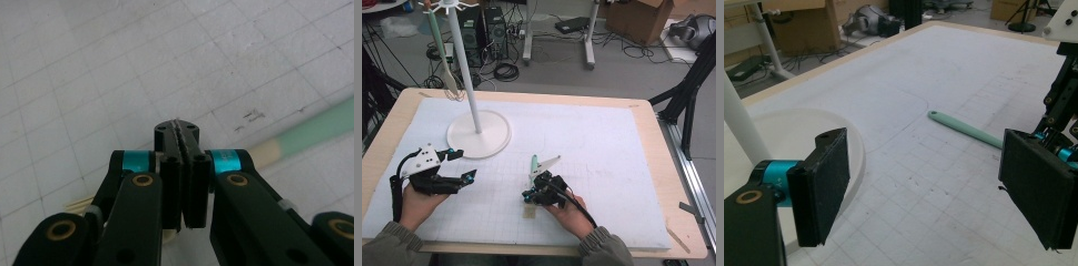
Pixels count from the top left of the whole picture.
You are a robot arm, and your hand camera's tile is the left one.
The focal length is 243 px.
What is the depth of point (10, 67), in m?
0.161
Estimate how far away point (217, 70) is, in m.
0.128
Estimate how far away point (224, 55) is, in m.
0.130
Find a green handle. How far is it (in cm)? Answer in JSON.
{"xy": [342, 117], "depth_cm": 10.1}
